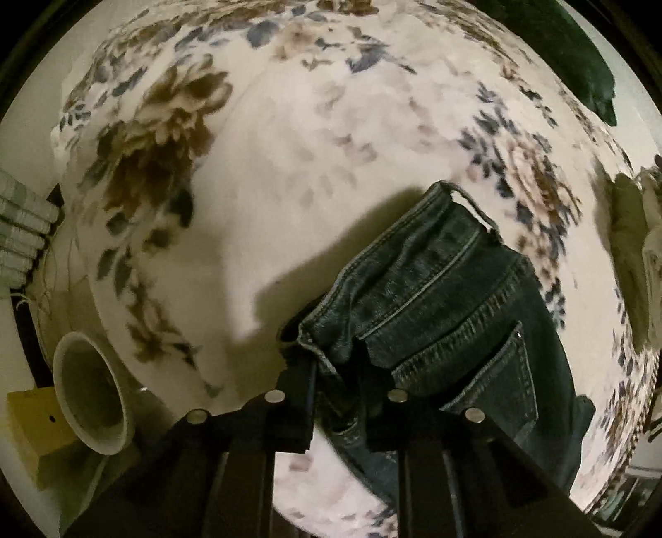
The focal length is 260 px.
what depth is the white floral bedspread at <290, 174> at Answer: Roughly 14.6 cm.
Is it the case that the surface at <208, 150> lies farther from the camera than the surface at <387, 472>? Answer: Yes.
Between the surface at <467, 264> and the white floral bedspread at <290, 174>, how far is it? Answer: Roughly 12.0 cm.
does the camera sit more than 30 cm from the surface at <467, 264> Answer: No.
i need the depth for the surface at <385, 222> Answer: Roughly 15.1 cm.
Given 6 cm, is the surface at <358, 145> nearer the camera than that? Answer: No.
